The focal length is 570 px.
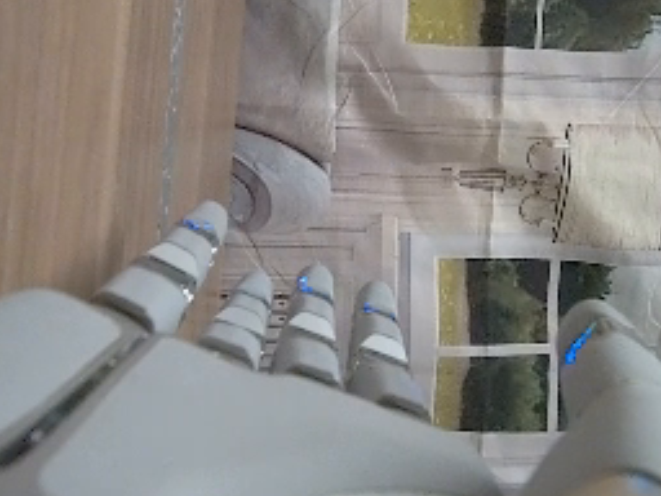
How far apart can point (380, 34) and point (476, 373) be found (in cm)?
31.7

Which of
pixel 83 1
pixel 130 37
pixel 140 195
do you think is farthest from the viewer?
pixel 140 195

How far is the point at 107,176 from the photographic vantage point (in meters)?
0.186

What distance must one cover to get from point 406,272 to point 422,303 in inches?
1.27

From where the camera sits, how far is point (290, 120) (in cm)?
54.6

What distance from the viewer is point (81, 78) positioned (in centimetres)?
15.7

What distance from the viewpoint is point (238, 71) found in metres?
0.539

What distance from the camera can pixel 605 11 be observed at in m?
0.530

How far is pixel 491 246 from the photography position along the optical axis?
1.875ft

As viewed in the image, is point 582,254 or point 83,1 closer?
point 83,1

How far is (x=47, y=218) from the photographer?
143 mm

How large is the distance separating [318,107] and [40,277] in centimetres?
43.1

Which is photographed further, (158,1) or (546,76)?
(546,76)

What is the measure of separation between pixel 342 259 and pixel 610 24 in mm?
322

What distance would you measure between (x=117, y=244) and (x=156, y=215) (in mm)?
54

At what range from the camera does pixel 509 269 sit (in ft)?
1.889

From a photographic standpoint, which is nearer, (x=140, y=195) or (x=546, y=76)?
(x=140, y=195)

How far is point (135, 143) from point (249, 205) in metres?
0.331

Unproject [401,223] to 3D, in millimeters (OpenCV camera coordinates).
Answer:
(70, -22, 566)

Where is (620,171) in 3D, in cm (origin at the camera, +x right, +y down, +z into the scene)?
(28.2, -6.8, 55.2)

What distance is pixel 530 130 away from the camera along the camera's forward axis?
0.540 meters

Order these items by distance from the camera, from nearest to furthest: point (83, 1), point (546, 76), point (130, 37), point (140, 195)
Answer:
1. point (83, 1)
2. point (130, 37)
3. point (140, 195)
4. point (546, 76)

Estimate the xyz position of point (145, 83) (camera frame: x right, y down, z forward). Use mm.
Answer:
(-71, -58, 222)
